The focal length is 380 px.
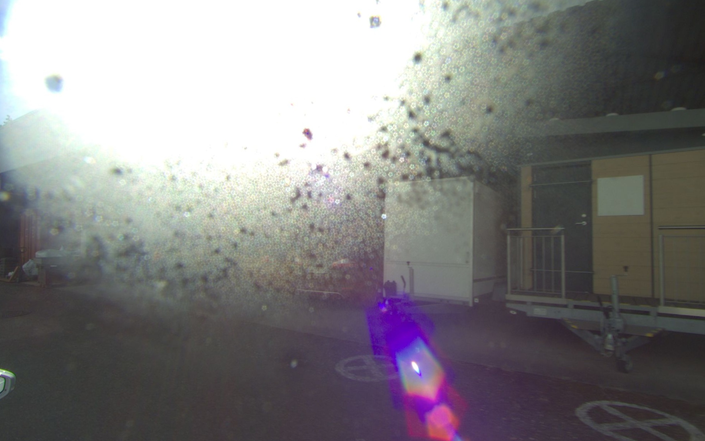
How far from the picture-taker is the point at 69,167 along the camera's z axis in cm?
2103

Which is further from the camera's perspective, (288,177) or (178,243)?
(288,177)

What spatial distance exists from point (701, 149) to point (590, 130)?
1.31 meters

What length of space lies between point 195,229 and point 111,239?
376 centimetres

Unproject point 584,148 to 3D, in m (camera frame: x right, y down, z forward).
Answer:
(3.56, -1.05, 5.85)

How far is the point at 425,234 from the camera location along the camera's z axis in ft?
20.4

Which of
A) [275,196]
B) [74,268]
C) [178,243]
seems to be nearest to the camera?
[178,243]

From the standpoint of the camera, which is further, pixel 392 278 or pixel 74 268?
pixel 74 268

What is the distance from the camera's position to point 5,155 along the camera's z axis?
14.5m

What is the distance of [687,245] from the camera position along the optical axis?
5126 mm

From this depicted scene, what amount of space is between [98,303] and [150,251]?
2.38 meters

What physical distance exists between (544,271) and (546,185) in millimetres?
1318

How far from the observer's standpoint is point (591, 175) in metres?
5.79

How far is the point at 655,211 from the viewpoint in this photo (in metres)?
5.31

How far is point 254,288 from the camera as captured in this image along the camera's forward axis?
11.1 metres

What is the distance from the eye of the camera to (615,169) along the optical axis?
5.61 metres

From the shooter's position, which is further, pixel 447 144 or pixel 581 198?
pixel 447 144

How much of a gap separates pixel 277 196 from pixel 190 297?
16220 millimetres

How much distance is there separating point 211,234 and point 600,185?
1027 cm

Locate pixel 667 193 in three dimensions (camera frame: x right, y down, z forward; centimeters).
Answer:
(436, -36, 528)

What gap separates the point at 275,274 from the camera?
997 cm

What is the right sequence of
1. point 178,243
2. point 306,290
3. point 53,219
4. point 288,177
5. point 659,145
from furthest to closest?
point 288,177
point 53,219
point 178,243
point 306,290
point 659,145

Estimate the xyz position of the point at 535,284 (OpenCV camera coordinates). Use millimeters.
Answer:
(2947, 994, 6107)
